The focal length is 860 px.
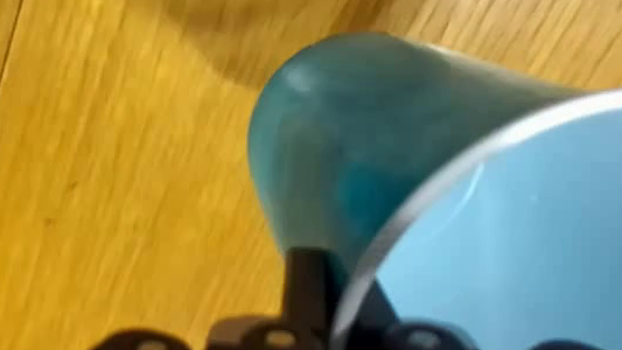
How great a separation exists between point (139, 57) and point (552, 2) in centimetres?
15.4

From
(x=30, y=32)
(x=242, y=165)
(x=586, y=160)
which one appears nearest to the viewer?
(x=586, y=160)

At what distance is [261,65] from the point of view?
1.101 ft

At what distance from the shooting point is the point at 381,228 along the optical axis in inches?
5.61

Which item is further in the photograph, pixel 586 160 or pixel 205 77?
pixel 205 77

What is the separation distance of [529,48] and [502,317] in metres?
0.14

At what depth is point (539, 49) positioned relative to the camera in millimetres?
344

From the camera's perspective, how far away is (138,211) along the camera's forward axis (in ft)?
1.19

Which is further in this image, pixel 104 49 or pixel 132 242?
pixel 132 242

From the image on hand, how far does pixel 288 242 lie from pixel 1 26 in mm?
187

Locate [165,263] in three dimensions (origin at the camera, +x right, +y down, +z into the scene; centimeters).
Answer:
(-6.5, 3.9, 37.5)

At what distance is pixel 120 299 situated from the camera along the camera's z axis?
38.2 cm

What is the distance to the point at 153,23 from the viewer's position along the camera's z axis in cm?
32.3

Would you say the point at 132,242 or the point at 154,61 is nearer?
the point at 154,61

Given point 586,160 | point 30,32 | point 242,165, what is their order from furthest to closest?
point 242,165, point 30,32, point 586,160

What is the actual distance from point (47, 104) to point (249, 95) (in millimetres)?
81

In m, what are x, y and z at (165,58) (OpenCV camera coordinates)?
(-0.057, -0.045, 0.331)

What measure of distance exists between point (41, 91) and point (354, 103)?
0.614 feet

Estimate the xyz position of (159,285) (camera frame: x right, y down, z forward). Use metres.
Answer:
(-0.068, 0.050, 0.380)

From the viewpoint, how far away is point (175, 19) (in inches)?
12.74

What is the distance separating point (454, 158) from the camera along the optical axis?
0.462 ft

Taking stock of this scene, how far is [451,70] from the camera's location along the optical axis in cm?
18.3

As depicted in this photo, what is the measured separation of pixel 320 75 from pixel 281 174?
0.03 m
